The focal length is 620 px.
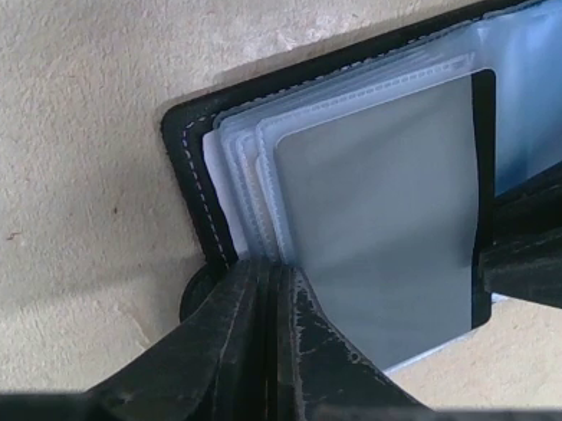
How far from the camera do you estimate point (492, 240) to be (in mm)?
168

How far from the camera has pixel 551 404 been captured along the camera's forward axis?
0.267 meters

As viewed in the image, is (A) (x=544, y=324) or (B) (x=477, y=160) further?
(A) (x=544, y=324)

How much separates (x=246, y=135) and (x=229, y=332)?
48 millimetres

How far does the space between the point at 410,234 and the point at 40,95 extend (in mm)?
92

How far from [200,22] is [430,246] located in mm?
82

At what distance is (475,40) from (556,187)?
0.138ft

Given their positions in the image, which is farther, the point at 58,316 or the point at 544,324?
the point at 544,324

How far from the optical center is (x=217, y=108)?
0.435 feet

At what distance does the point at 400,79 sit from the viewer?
0.441ft

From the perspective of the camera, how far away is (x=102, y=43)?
0.394 ft

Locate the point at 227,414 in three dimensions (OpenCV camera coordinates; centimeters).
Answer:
(-0.6, 2.5, 7.7)

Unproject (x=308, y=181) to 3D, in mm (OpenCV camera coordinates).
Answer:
(6, -7, 140)

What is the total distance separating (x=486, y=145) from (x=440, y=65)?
27 mm

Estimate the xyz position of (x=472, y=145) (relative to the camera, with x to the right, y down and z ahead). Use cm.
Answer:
(4.7, -1.6, 15.0)

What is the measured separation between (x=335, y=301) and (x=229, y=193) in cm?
4.2

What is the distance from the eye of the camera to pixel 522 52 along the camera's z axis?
0.149m

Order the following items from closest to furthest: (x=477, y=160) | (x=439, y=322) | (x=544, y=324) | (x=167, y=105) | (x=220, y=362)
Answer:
(x=220, y=362) < (x=167, y=105) < (x=477, y=160) < (x=439, y=322) < (x=544, y=324)

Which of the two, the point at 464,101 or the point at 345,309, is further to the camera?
the point at 345,309

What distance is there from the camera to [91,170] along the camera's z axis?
5.26 inches

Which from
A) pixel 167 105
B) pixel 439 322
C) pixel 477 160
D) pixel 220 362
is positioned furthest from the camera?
pixel 439 322

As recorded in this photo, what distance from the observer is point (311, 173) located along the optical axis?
139 millimetres

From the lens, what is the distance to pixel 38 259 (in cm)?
14.0
